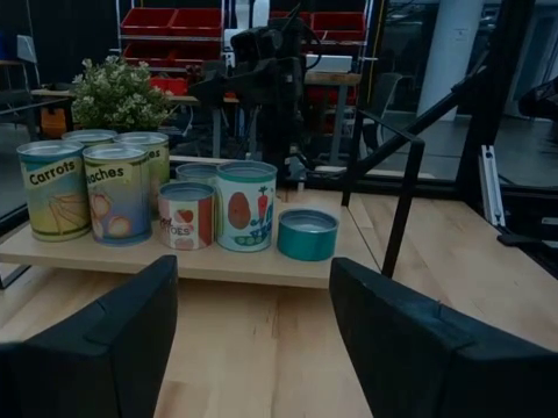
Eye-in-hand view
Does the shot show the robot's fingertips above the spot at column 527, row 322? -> yes
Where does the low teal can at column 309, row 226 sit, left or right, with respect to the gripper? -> right
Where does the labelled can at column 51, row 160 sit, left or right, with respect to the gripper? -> left
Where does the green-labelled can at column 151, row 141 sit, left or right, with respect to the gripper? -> left
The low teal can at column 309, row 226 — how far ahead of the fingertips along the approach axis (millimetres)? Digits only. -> 273
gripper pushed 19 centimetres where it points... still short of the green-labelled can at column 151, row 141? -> yes
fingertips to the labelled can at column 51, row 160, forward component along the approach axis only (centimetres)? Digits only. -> 27.7
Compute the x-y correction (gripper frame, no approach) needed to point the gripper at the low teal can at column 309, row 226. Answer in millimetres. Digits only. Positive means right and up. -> (75, -95)
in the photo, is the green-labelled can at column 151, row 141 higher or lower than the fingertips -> higher
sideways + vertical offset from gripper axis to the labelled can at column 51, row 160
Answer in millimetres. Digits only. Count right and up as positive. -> (-190, -25)
